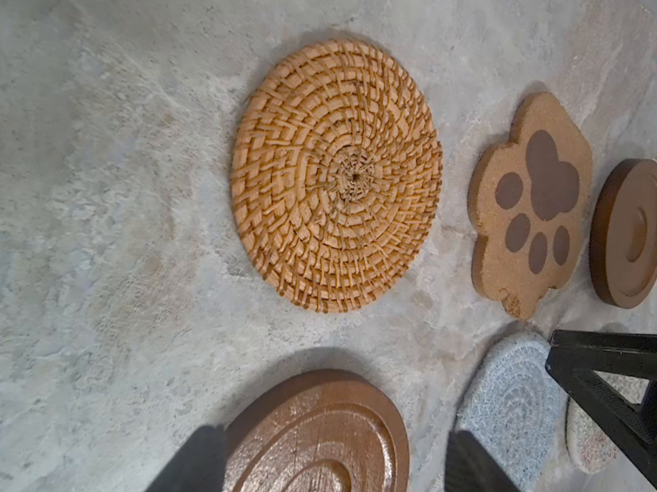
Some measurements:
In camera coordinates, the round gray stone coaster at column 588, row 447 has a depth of 0.344 meters.
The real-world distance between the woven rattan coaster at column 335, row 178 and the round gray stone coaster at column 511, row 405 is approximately 0.196 meters.
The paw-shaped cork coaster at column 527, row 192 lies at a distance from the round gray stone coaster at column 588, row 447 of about 0.224 meters.
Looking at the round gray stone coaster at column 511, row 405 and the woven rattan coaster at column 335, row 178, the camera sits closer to the woven rattan coaster.
